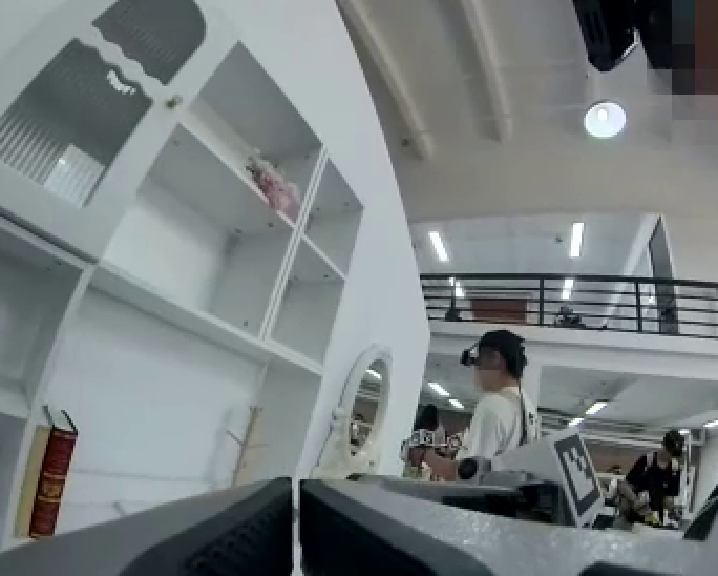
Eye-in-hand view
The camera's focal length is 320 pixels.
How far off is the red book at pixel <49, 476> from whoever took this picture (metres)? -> 0.31 meters
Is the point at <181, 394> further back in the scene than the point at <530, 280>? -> no
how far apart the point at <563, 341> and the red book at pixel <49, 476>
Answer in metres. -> 4.75 meters
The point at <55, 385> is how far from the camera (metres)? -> 0.45 meters
